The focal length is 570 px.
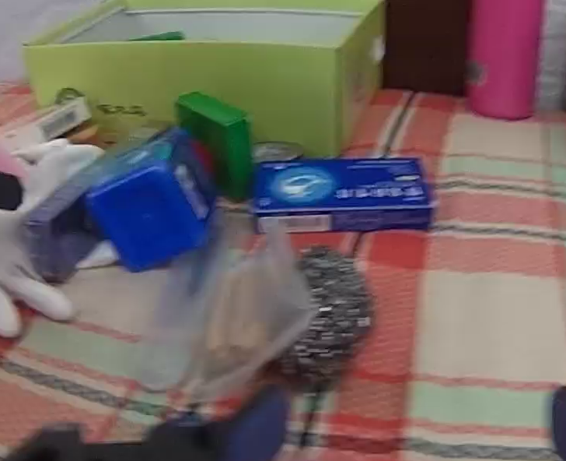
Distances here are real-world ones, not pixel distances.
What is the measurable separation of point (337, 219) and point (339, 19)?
0.245 meters

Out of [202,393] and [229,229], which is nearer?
[202,393]

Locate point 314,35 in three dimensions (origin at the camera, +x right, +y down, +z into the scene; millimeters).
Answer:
(24, -183, 525)

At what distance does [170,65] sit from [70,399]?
25.3 cm

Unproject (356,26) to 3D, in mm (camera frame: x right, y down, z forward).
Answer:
(50, -152, 413)

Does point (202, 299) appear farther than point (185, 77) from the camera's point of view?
No

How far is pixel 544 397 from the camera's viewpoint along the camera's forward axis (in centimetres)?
23.5

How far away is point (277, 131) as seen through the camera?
419 mm

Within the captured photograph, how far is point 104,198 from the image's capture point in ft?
1.023

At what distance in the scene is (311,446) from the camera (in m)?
0.229

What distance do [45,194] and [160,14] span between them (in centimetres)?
29.7

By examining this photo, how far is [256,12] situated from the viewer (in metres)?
0.530

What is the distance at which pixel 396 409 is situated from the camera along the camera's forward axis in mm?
241

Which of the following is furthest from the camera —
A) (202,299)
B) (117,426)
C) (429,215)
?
(429,215)

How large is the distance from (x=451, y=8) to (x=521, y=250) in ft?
0.935

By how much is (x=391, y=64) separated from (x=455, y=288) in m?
0.313

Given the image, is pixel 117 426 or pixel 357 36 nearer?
pixel 117 426

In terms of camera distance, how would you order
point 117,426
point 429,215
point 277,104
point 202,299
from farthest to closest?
point 277,104 → point 429,215 → point 202,299 → point 117,426

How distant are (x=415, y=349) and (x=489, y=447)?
0.067 m

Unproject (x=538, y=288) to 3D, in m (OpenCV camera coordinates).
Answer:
(0.141, 0.032, 0.297)

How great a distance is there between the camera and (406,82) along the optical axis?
55.5cm

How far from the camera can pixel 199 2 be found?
54.5 cm

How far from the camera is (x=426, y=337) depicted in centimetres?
27.7
